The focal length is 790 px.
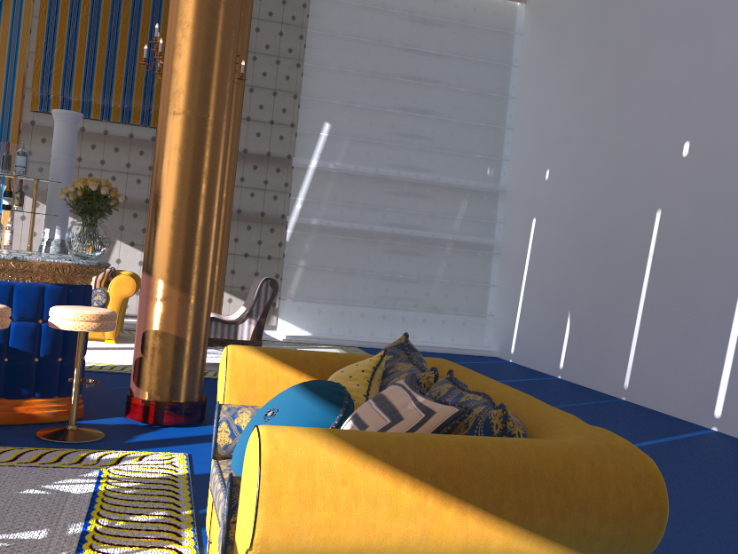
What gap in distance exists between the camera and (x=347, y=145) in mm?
11852

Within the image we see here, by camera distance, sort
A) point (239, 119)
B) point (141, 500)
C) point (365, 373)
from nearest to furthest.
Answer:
point (365, 373) → point (141, 500) → point (239, 119)

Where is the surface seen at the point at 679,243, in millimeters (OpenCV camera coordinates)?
(3236, -348, 8223)

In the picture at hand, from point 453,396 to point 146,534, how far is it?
1666mm

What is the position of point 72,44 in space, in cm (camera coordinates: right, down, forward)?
(-412, -322, 1083)

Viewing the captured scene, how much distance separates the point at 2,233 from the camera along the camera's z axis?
5.97 metres

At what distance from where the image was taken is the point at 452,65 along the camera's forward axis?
40.1 feet

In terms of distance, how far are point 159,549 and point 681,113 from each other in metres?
7.24

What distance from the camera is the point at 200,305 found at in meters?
5.40

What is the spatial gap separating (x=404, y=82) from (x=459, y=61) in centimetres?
97

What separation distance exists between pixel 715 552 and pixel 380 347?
26.5ft

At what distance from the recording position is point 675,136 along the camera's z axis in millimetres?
8436

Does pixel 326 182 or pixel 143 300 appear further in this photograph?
pixel 326 182

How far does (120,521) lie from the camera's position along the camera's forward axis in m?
3.43

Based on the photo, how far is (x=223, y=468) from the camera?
2895 millimetres

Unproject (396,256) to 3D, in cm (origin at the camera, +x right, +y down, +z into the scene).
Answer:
(43, -32, 1212)

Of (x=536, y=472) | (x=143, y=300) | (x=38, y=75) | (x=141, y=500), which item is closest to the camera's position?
(x=536, y=472)

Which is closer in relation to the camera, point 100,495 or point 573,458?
point 573,458

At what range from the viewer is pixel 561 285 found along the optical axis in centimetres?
1054

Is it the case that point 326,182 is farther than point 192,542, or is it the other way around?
point 326,182

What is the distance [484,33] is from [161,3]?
4.93 m

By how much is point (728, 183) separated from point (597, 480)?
259 inches

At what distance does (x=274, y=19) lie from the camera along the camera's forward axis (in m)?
11.7
